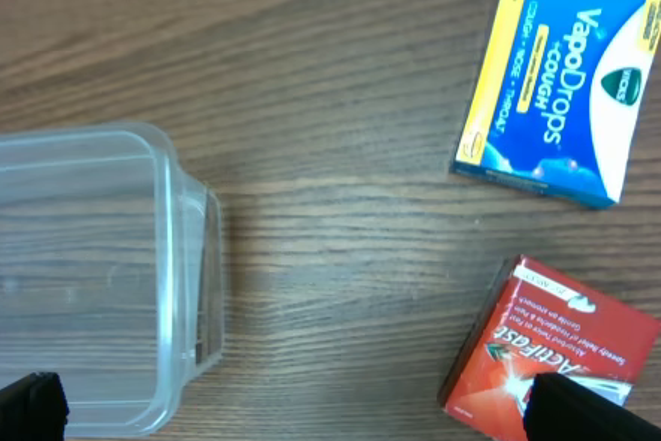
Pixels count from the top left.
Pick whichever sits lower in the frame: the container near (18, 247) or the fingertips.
the fingertips
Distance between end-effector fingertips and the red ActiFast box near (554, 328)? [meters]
approximately 0.190 m
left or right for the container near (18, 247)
left
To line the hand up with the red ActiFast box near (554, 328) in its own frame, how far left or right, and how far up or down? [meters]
right 0.128 m, down 0.072 m
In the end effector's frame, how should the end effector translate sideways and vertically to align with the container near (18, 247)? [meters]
left 0.186 m, down 0.082 m
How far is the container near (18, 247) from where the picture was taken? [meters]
approximately 0.330 m
